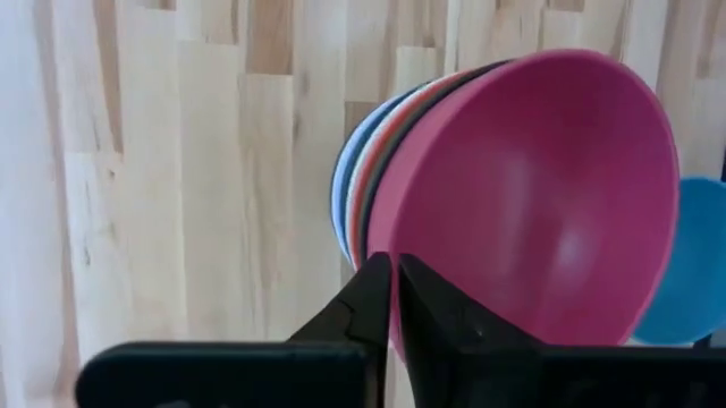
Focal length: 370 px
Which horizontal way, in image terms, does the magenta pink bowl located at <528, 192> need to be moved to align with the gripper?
Left.

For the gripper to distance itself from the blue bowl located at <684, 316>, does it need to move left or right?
Left.

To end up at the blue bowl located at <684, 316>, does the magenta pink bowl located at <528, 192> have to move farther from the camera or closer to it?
Farther.

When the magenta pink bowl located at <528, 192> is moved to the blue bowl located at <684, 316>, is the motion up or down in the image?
Down.

